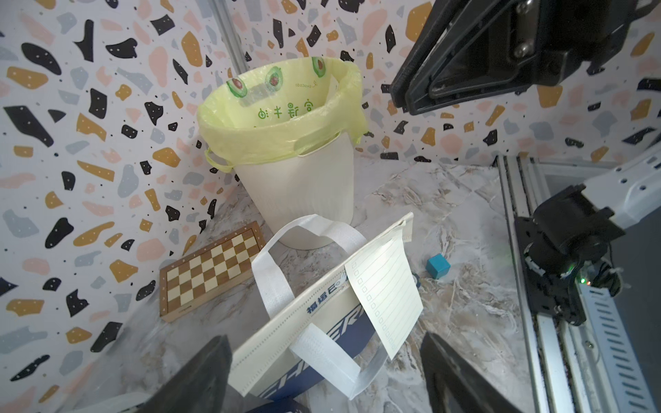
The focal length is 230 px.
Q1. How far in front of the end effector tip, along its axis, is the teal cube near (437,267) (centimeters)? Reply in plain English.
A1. To be level with the teal cube near (437,267), the gripper must still advance 28.4 centimeters.

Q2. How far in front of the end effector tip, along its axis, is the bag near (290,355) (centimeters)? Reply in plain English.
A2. To be level with the bag near (290,355), the gripper must still advance 6.6 centimeters.

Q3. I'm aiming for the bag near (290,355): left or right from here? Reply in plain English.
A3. To grasp the bag near (290,355), the jaws have to slide left.

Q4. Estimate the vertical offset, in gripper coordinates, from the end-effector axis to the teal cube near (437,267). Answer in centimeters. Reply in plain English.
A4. In the end effector's frame, the vertical correction needed to align with the teal cube near (437,267) is 19.2 centimeters down.

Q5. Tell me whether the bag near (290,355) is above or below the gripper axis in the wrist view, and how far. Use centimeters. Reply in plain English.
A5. The gripper's vertical error to the bag near (290,355), expressed in its own frame, is 10.4 centimeters down.

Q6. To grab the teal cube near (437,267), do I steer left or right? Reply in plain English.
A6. From the hand's current position, the teal cube near (437,267) is to the right.

